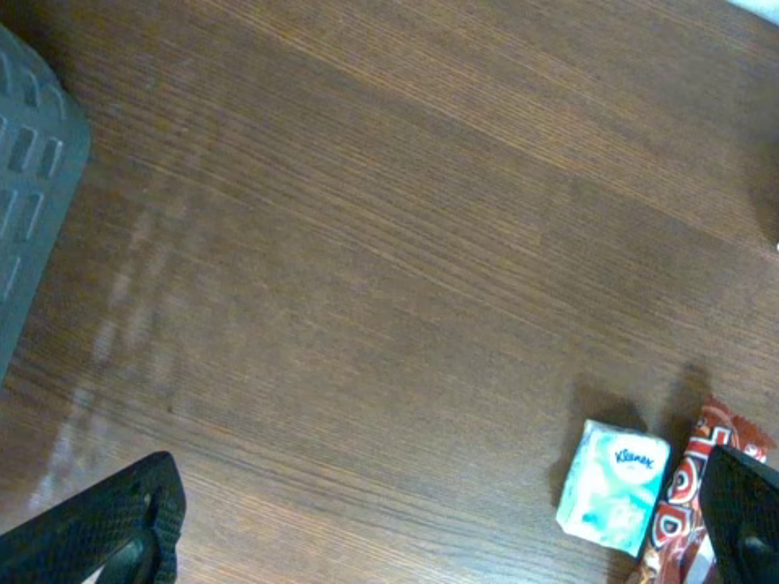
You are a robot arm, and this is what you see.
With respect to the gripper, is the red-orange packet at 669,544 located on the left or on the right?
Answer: For the red-orange packet at 669,544, it's right.
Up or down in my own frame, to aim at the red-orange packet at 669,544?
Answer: Go down.
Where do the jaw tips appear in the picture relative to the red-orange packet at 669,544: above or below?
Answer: In the picture, the jaw tips are above the red-orange packet at 669,544.
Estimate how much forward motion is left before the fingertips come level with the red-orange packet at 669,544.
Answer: It's 161 millimetres.
